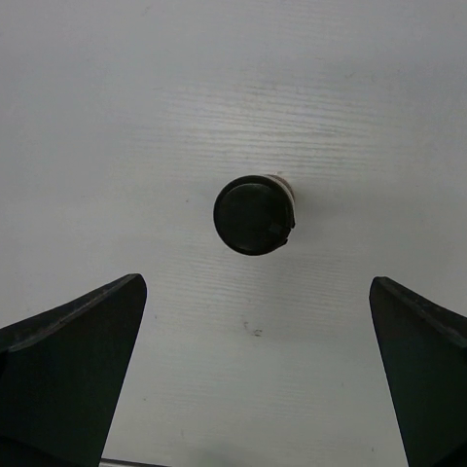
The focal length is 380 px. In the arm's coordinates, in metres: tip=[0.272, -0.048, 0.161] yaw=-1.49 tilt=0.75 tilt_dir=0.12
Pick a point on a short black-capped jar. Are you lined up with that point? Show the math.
Short black-capped jar: at (254, 206)
Spot straight below the gripper: (263, 261)
Error right in the picture ≈ -0.005 m
Error up in the picture ≈ 0.027 m
Picture right, in the arm's axes = (cos(yaw), sin(yaw)) = (cos(-1.49), sin(-1.49)) = (0.081, -0.997)
Picture up, in the arm's axes = (-sin(yaw), cos(yaw)) = (0.997, 0.081)
Move = error right × picture right + error up × picture up = -0.005 × (0.081, -0.997) + 0.027 × (0.997, 0.081) = (0.027, 0.007) m
Target = tip + move = (0.272, -0.048) + (0.027, 0.007) = (0.299, -0.041) m
Distance to move = √(0.027² + 0.007²) = 0.028 m
Lined up (within 0.02 m)? 0.028 ≥ 0.02, so no
